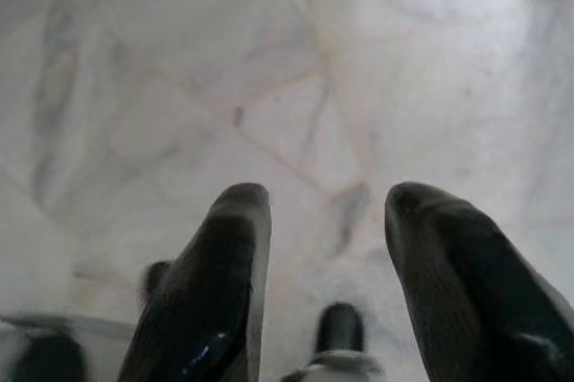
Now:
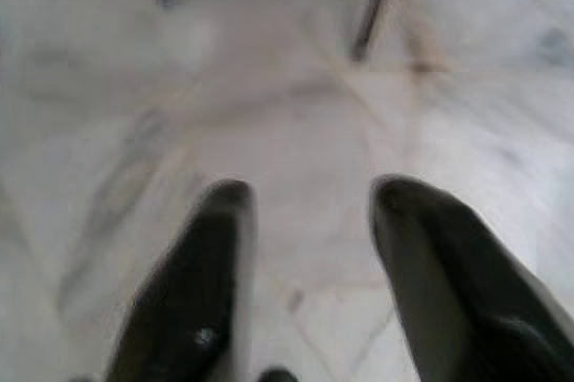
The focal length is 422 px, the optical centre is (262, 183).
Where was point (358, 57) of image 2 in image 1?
out of view
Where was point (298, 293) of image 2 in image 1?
[239, 109]
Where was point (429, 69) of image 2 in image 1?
out of view
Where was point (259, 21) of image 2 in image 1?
out of view
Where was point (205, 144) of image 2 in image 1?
[116, 14]
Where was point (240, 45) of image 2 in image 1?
out of view
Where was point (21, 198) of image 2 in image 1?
out of view
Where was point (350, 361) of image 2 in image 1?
[300, 147]
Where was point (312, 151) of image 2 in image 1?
out of view
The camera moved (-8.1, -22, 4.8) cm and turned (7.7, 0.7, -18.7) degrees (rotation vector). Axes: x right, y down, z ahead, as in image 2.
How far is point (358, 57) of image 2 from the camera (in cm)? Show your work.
Same point in image 1: out of view, so can't triangulate
Estimated depth ≈ 84.2 cm
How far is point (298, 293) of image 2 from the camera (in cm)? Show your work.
Same point in image 1: (239, 109)
Lens distortion: small
Corrected for the turn = (239, 109) rotated by (-7.7, -0.7, 18.7) degrees = (250, 161)
Parallax in y = 161 - 293 = -132 px
Pixels from centre = 161 - 183 = -22 px
Depth = (focal length * move down - pixels from centre * move ahead) / parallax = (422 * (-22) - (-22) * 4.8) / (-132) = (-9284 - (-105.6)) / (-132) = -9178.4 / (-132) = 69.5 cm
